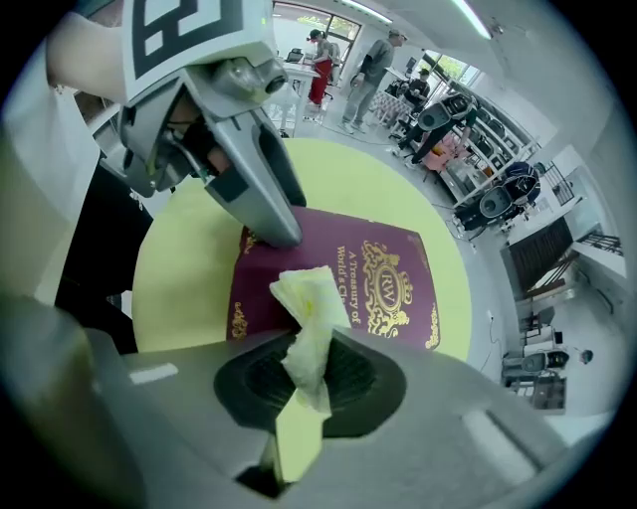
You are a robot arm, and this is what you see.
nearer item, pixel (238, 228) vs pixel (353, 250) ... Pixel (353, 250)
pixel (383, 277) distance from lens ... 5.5 inches
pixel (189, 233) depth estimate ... 5.8 inches
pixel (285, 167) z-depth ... 5.3 inches
